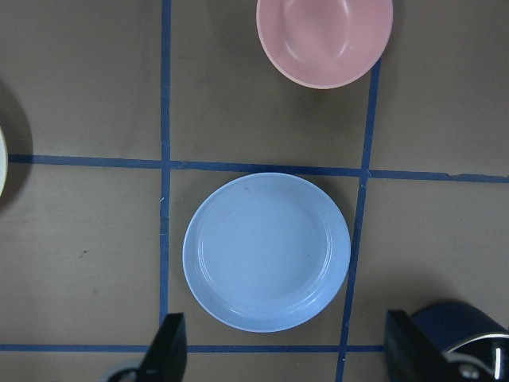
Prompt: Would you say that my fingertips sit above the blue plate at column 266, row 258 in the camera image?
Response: No.

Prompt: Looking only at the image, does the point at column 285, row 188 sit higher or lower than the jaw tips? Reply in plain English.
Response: The point at column 285, row 188 is higher in the image.

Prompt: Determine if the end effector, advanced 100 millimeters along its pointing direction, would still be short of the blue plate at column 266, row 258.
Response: yes

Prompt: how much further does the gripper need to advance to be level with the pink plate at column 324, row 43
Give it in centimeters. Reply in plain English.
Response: To be level with the pink plate at column 324, row 43, the gripper must still advance 27.2 centimeters.

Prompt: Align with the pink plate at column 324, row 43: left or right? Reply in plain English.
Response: The side of the gripper that the pink plate at column 324, row 43 is on is the right.

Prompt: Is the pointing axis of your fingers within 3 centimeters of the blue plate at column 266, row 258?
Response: no

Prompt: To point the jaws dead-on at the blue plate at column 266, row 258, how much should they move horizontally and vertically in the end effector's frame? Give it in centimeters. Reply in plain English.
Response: The alignment correction needed for the blue plate at column 266, row 258 in the gripper's frame is 0.1 centimeters to the left and 6.0 centimeters down.

